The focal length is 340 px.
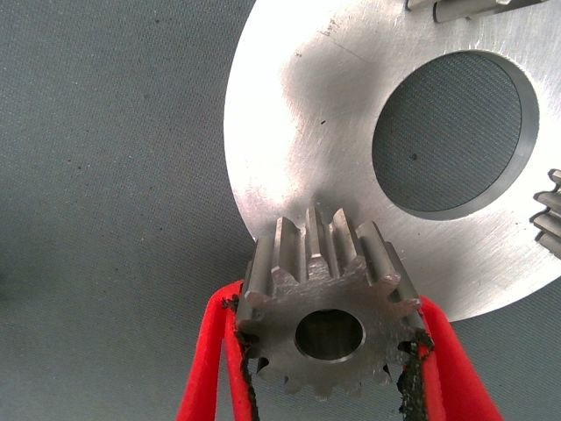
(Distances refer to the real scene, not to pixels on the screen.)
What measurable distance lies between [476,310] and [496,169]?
5.5cm

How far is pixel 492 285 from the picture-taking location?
0.126 metres

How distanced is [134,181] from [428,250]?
0.102 metres

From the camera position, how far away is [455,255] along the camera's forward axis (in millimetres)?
120

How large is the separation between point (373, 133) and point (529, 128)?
2.04 inches

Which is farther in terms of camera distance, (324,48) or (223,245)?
(223,245)

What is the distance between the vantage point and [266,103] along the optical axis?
0.097m

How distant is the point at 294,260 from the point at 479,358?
123 millimetres

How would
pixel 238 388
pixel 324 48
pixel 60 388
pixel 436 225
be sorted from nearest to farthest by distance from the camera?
pixel 238 388, pixel 324 48, pixel 436 225, pixel 60 388

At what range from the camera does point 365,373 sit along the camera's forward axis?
0.081 metres

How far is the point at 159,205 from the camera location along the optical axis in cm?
11.4

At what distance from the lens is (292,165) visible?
0.105 metres

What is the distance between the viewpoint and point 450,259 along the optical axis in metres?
0.121

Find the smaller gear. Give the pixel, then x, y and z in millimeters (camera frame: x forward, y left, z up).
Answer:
(326,318), at (84, -10, -26)

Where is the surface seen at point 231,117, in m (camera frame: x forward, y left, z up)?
(0.099, 0.016, 0.028)

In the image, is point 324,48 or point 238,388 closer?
point 238,388

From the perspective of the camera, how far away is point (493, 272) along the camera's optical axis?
124 mm

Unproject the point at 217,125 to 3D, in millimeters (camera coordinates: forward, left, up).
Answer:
(104, 21, 27)
